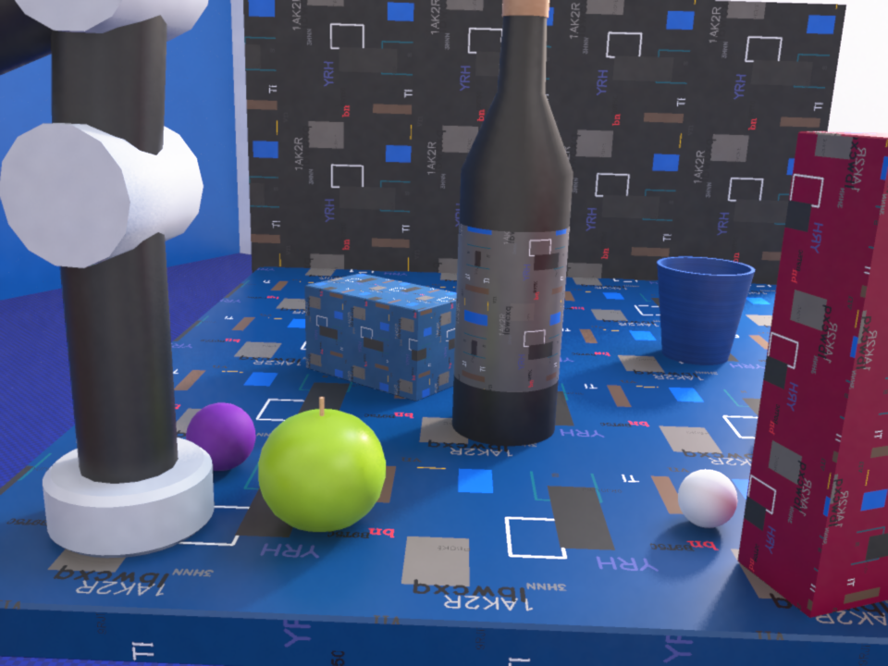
Prompt: Guess how far the point at (810,454) is from the lens. Tell me briefly.
Response: Roughly 39.4 centimetres.

Prompt: Compare the depth of the box seen at (382,334) and the point at (529,257). Which is farther? Tell me briefly.
Response: The box seen at (382,334) is deeper.

Prompt: Checking: how far is the bottle seen at (512,250) from my camera right now? Tell me briefly.
Response: 55.0 centimetres or so.

Prompt: Does the ball seen at (708,499) or the cup seen at (701,307) sit farther from the camera? Tell me briefly.
Response: the cup

Prompt: Of the point at (850,306) and the point at (339,349), which has the smaller depth? Tell me briefly.
Response: The point at (850,306) is closer to the camera.

Prompt: How far does the point at (160,37) lie from the point of view of this shot? Tell me briefly.
Response: About 39.7 centimetres from the camera.

Prompt: Distance between the box seen at (382,334) and the cup seen at (701,307) please
Tell me briefly.
Response: Roughly 29.4 centimetres in a straight line.

Prompt: Kindly provide the distance between the ball seen at (708,499) and the bottle seen at (512,250). Tell me briefly.
Response: I'd say 19.6 centimetres.

